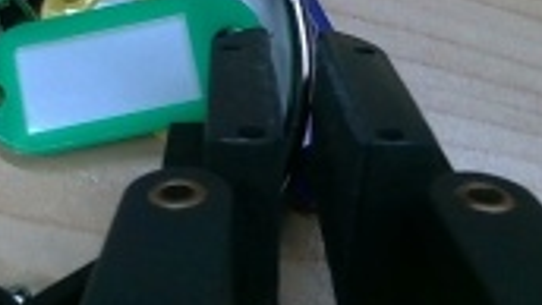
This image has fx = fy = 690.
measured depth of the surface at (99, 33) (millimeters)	110
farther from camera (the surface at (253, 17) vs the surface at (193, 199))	surface at (253, 17)
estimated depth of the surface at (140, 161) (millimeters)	114
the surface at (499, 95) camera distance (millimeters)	127
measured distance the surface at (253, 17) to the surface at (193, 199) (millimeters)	36
